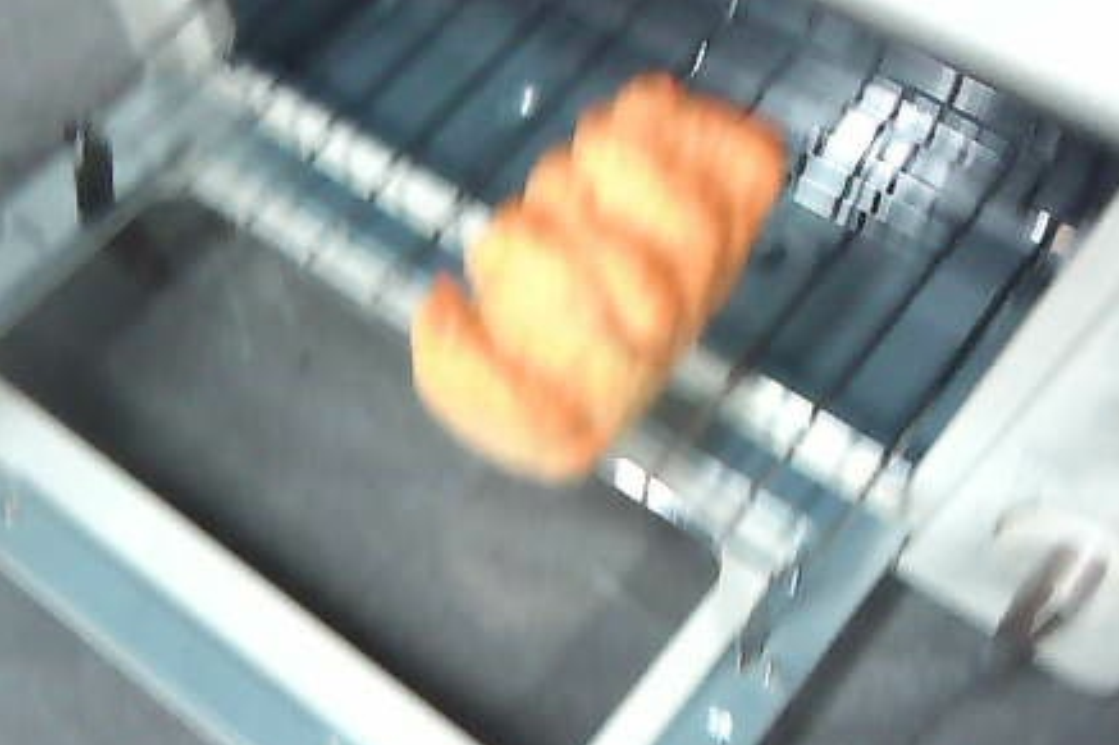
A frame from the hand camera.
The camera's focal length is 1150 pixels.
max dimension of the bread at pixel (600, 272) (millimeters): 103
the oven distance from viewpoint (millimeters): 368
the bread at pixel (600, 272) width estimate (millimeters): 53
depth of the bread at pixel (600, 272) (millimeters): 260
